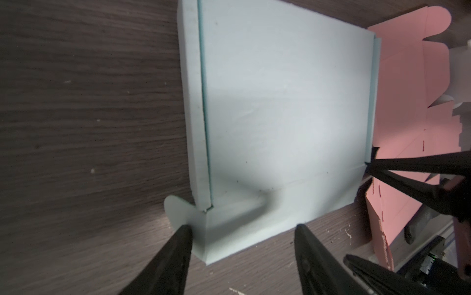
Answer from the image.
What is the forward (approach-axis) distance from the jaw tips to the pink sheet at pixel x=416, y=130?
About 7.4 in.
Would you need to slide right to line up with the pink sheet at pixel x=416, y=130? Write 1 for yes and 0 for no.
1
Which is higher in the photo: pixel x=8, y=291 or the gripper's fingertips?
The gripper's fingertips.
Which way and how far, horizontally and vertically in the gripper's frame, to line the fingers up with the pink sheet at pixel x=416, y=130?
11.7 in to the right, then 0.9 in down.
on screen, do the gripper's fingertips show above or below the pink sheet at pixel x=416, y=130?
Below.
